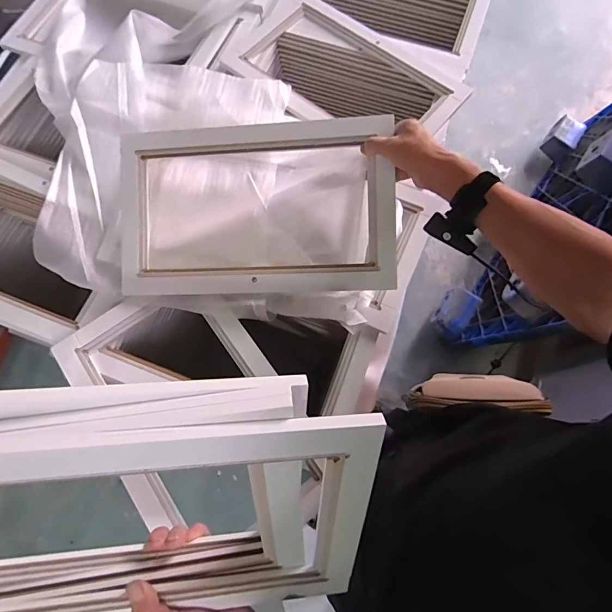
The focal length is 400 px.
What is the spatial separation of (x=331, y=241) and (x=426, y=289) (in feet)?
3.70

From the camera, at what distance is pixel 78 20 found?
86.1 centimetres

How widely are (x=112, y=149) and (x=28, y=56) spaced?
37.1 cm

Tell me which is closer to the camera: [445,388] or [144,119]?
[445,388]

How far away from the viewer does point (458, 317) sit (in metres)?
1.48

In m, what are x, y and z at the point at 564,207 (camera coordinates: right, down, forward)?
(0.952, -0.363, 1.461)

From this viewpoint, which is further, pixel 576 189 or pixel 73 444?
pixel 576 189

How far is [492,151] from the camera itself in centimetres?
194.4

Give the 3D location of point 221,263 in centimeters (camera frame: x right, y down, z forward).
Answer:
(-13.4, -6.8, 63.2)

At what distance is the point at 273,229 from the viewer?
622 millimetres

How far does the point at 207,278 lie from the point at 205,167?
20.9cm

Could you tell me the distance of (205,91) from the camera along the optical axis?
743mm

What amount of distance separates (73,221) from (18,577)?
0.49m

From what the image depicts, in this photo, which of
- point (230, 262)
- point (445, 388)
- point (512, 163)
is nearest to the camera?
point (445, 388)

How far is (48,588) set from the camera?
0.39 meters

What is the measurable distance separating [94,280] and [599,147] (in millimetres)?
1428

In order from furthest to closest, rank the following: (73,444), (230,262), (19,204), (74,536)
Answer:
1. (74,536)
2. (19,204)
3. (230,262)
4. (73,444)

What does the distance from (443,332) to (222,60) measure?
3.686ft

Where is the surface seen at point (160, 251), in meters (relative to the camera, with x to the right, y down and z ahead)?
(-0.230, -0.086, 0.631)

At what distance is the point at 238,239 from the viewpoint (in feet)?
2.04

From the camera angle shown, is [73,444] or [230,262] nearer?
[73,444]

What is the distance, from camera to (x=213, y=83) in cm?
74.2

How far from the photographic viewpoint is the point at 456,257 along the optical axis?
1.69 metres
